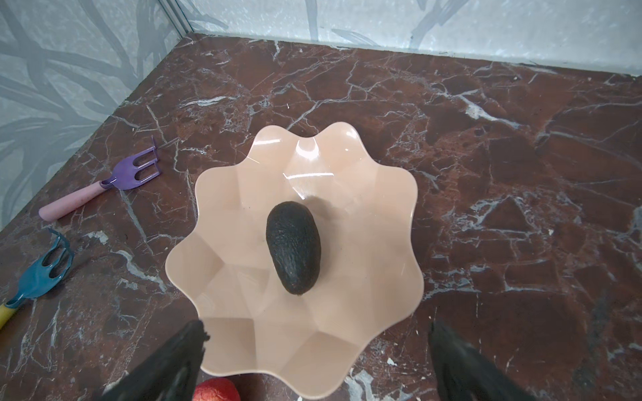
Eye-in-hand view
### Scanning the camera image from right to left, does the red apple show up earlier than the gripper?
no

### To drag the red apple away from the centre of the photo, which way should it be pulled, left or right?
left

